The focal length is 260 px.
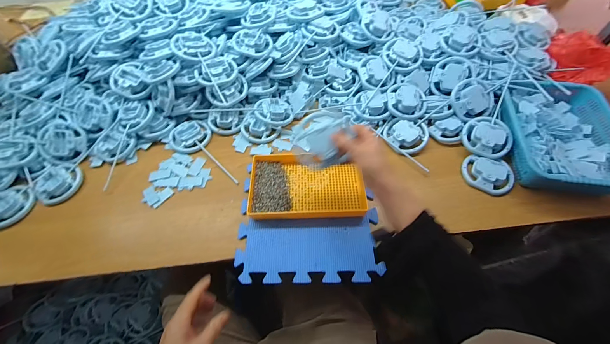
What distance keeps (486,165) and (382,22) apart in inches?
17.91

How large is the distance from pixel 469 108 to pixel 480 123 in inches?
1.83

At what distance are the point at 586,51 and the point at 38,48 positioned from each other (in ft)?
4.803

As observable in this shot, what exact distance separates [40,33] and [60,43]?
0.402ft

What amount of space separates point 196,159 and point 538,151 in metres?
0.776

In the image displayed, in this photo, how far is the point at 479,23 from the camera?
780 mm

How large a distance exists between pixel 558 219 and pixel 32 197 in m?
1.172

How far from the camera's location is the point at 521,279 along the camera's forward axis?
89.9 cm

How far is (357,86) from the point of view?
70.4 cm

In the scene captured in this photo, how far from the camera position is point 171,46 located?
0.646 meters

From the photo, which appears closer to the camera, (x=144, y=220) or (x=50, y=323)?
(x=144, y=220)

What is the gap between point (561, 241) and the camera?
86.6 cm

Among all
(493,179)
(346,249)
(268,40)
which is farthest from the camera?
(268,40)

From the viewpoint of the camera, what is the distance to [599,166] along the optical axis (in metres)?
0.554

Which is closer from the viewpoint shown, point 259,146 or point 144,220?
point 144,220

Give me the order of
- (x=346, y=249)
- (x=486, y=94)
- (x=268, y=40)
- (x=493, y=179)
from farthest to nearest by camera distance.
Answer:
1. (x=268, y=40)
2. (x=486, y=94)
3. (x=493, y=179)
4. (x=346, y=249)

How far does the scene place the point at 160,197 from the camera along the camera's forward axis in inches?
23.72

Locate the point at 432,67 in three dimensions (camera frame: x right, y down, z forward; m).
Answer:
(0.348, -0.286, 0.712)

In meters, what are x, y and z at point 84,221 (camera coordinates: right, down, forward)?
(-0.487, 0.109, 0.574)

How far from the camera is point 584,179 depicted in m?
0.514

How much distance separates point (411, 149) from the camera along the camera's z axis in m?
0.630

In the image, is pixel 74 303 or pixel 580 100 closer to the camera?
pixel 580 100

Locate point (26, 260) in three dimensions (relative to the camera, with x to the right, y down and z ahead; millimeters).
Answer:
(-576, 183, 538)
